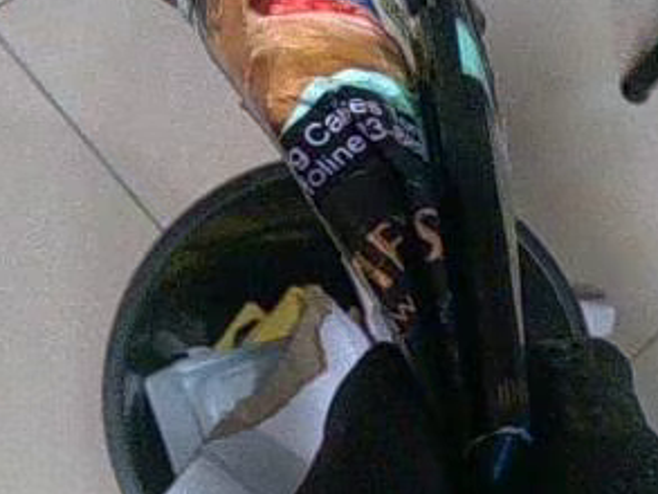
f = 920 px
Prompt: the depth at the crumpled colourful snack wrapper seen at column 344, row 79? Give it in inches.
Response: 3.6 inches

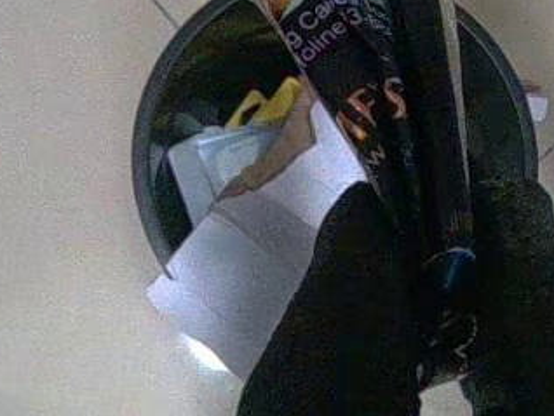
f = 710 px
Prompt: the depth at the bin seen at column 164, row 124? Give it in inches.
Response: 17.2 inches

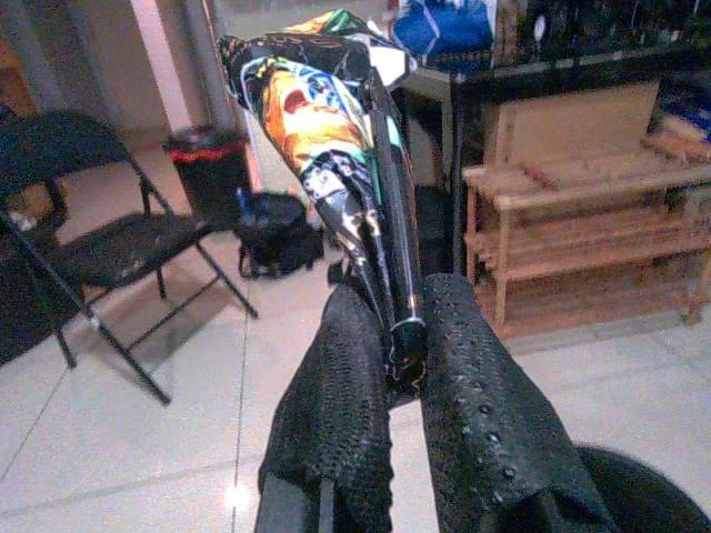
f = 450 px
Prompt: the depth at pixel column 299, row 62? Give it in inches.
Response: 5.0 inches

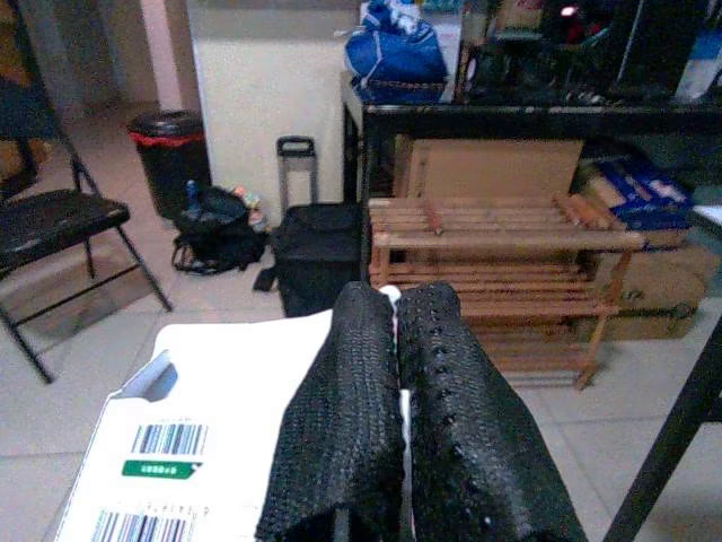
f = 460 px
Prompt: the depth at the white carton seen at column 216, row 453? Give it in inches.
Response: 4.3 inches

